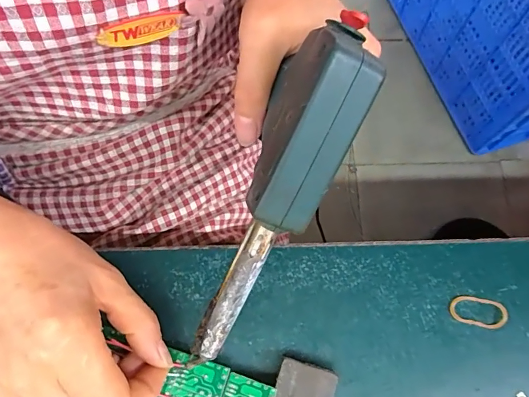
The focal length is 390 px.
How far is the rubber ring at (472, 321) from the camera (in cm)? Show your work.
Edges: (449, 305), (508, 319)
Physical size ≈ 4.0 cm
Size in pixels = √((508 - 449)² + (319 - 305)²) = 61 px
Depth = focal length × physical size / size in pixels = 390 × 4.0 / 61 = 25.6 cm
